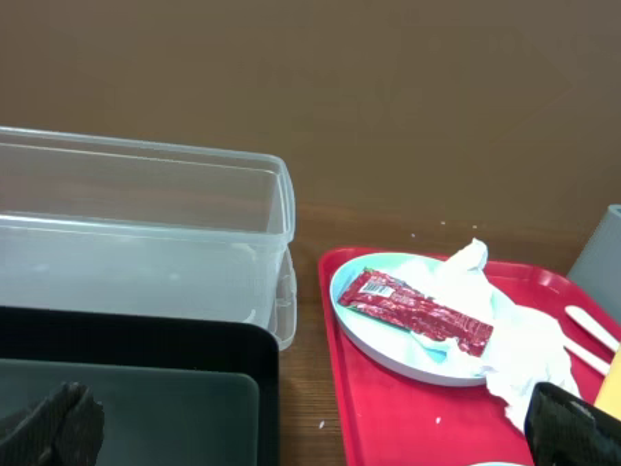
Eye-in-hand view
Question: How far do the arm's fingertips sit from the plate located at column 382, row 341? Answer in meters.
Answer: 0.298m

Question: How much reach is still needed along the approach axis to get level with the red wrapper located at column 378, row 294? Answer in meters.
Answer: 0.282m

Question: Would the gripper have to move left or right to meet the red wrapper?
Answer: Right

